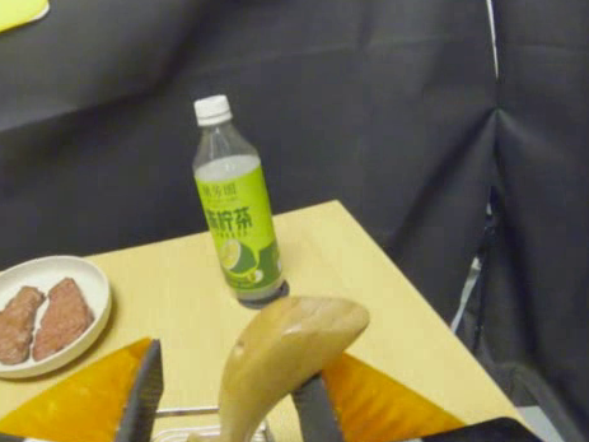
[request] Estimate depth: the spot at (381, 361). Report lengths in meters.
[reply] 0.31 meters
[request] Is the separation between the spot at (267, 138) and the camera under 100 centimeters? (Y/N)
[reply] Y
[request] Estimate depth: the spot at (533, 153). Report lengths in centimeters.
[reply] 66 centimeters
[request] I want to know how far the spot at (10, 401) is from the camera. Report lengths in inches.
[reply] 11 inches
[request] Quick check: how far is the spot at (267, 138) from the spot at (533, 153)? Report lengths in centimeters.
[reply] 50 centimeters
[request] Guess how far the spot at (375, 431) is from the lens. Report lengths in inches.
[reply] 3 inches
